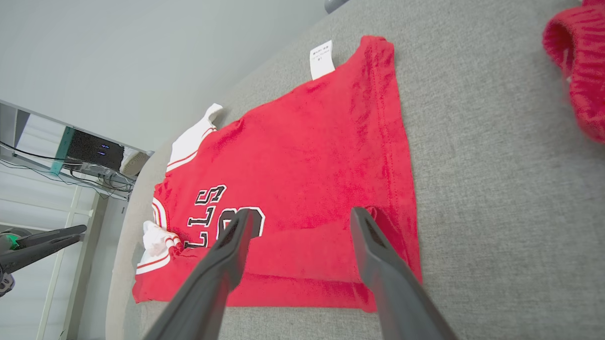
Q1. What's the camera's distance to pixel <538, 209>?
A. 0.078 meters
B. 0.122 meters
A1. B.

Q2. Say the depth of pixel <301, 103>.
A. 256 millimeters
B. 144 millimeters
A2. A.

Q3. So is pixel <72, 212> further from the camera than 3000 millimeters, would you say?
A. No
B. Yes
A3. A.

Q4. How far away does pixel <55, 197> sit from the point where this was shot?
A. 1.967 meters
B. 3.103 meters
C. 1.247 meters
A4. A.

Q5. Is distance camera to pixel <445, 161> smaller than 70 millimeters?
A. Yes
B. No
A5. B.

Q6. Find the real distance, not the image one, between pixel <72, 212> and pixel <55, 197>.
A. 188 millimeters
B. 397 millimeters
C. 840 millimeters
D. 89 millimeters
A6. A.

